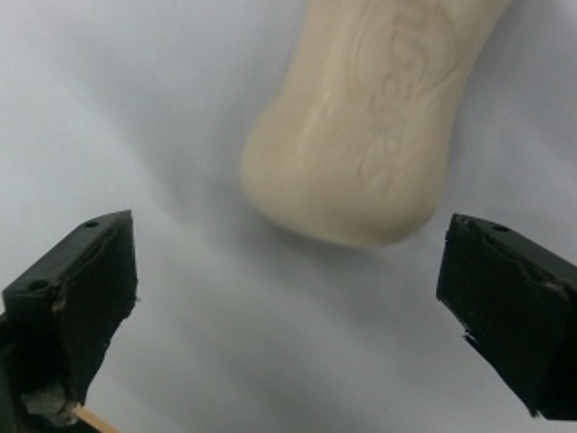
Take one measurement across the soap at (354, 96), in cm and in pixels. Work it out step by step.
Real span ≈ 4.1 cm
Opposite edges: (287, 72), (451, 133)
Span in pixels = √((451 − 287)² + (133 − 72)²) = 175 px
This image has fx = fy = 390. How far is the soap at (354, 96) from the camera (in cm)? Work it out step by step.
Depth = focal length × real span / span in pixels = 390 × 4.1 / 175 = 9.1 cm
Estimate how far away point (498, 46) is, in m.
0.106
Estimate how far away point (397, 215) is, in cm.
9.4
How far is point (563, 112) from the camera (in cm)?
11.1
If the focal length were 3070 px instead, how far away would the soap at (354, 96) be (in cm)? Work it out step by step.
Depth = focal length × real span / span in pixels = 3070 × 4.1 / 175 = 71.9 cm
